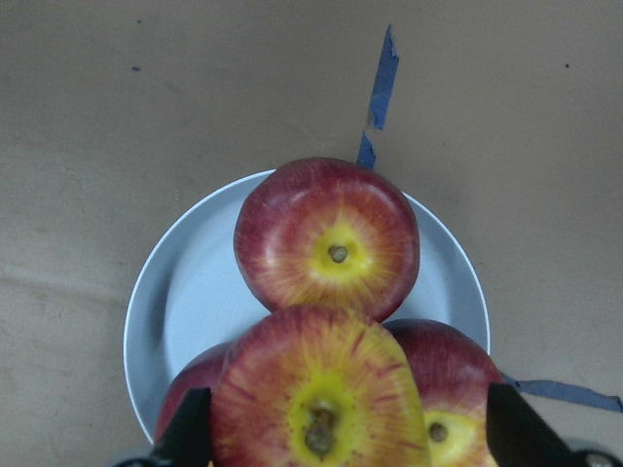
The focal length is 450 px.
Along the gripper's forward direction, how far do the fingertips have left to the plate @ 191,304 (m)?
0.077 meters
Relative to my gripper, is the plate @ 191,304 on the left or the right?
Left
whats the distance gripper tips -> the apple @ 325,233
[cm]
5.9 centimeters
